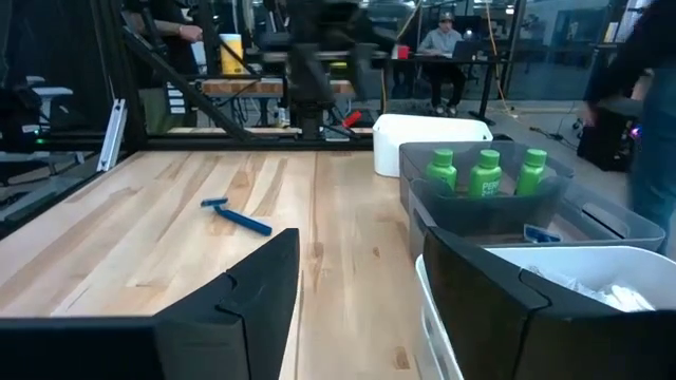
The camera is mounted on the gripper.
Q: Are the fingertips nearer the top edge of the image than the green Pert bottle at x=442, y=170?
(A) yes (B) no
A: B
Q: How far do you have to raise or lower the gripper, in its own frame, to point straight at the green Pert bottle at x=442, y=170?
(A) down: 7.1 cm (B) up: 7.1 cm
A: A
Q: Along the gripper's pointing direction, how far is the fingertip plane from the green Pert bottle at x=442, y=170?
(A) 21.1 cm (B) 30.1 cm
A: B
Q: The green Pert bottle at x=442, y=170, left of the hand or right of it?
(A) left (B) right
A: B
